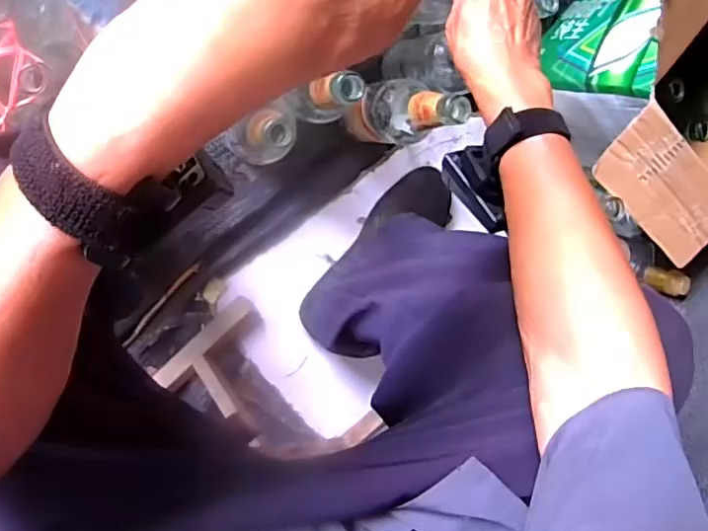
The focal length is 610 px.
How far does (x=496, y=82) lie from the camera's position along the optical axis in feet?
1.32

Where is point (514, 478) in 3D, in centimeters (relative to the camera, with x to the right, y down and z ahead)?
(10.8, 14.1, 37.6)

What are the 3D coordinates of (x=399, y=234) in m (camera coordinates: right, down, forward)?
(0.054, -0.036, 0.719)

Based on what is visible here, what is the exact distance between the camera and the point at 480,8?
0.42m

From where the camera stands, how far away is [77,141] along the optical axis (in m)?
0.17

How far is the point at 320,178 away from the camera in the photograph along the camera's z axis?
73.9 cm

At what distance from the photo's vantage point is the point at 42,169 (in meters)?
0.17

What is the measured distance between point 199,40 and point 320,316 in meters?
0.57

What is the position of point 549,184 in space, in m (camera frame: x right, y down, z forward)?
(0.126, -0.049, 0.374)

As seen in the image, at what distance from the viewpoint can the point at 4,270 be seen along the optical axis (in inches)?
7.14

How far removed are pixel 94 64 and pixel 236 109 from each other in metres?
0.05

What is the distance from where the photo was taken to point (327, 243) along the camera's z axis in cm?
75.8

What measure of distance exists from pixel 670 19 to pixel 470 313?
0.32 metres

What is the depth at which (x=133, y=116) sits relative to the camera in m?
0.17

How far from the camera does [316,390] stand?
2.659 feet
